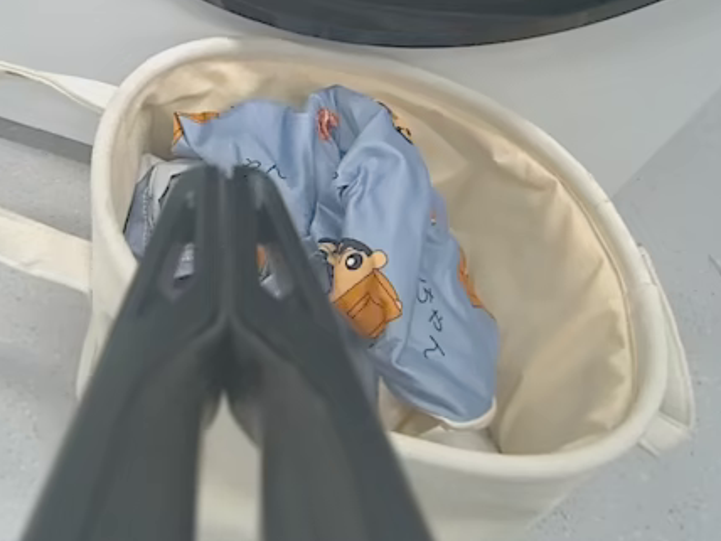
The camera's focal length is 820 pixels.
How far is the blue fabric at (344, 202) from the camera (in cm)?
46.9
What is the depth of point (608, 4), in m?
0.444
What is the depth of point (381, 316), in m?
0.418
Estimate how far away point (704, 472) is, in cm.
68.4
